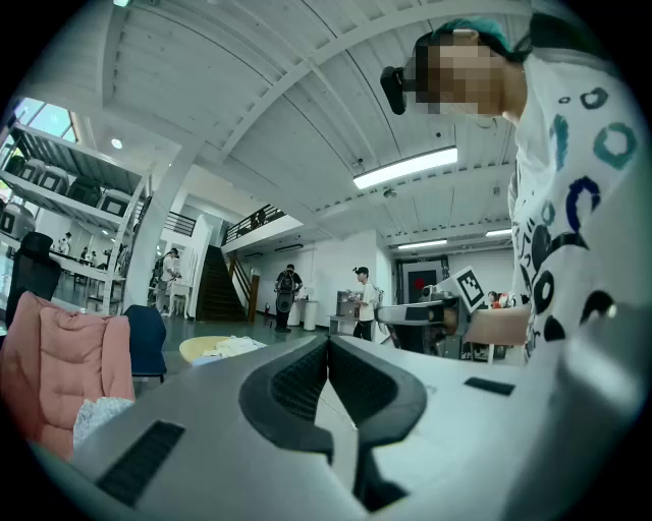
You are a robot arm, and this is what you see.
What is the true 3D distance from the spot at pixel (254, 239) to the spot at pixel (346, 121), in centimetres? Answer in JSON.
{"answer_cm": 408.4}
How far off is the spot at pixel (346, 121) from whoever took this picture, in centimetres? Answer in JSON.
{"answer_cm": 132.7}
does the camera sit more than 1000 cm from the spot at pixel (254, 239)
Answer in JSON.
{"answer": false}
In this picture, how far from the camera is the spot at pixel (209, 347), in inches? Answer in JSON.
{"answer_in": 29.9}
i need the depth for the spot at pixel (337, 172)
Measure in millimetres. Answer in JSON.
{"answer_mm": 2109}
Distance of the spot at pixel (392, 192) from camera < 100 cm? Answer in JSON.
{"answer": false}
